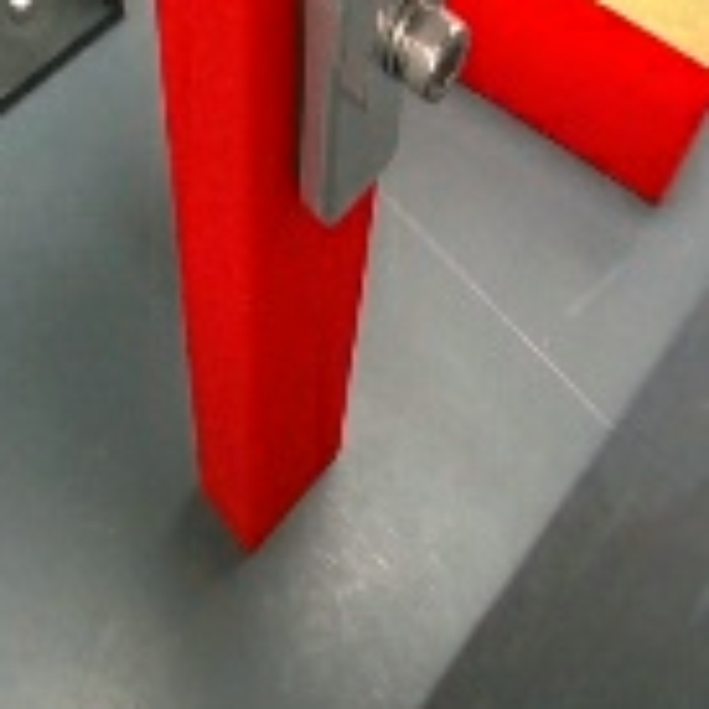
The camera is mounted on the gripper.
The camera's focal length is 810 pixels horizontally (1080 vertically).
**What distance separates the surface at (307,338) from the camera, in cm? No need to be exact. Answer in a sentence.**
The surface at (307,338) has a depth from the camera of 20 cm.

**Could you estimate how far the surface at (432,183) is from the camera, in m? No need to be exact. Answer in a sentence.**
From the lens, the surface at (432,183) is about 0.29 m away.

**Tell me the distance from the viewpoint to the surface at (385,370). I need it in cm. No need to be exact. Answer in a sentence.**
The range from the camera to the surface at (385,370) is 26 cm.

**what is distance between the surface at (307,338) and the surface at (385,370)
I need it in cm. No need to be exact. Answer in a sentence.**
The distance of the surface at (307,338) from the surface at (385,370) is about 6 cm.

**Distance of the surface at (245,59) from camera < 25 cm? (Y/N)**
Y

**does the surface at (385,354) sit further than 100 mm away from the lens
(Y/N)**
Y

